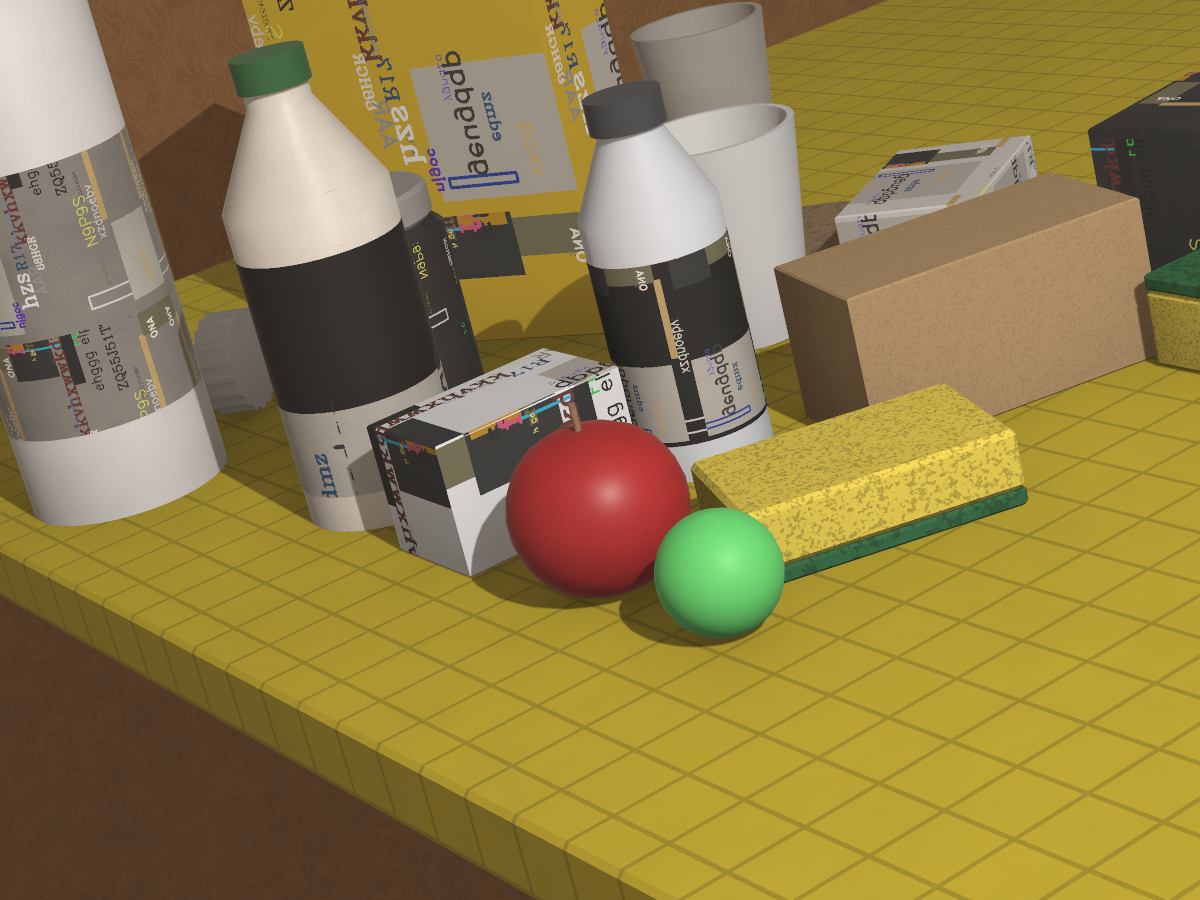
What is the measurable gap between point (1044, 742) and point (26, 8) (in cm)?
53.6

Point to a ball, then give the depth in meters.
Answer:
(719, 573), 0.815 meters

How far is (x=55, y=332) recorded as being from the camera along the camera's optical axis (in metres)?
1.066

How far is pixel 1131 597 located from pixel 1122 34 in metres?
0.747

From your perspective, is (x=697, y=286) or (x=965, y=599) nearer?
(x=965, y=599)

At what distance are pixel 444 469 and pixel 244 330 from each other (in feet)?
0.939

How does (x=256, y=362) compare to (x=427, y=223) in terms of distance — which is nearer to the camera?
(x=427, y=223)

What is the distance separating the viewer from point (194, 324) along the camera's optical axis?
1362 millimetres

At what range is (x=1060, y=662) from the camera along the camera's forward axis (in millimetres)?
769

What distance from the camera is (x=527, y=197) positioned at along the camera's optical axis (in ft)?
3.821

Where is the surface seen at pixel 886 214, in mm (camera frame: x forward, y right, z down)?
(1132, 127, -104)

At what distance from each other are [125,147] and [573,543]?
0.329 meters

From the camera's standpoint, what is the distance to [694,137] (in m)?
1.136

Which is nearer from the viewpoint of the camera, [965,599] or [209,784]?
[965,599]

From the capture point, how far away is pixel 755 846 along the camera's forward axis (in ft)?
2.328

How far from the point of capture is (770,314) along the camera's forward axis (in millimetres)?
1101

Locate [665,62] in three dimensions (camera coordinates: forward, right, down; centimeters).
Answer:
(127.3, 3.3, -19.3)

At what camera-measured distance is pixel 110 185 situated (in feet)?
3.494
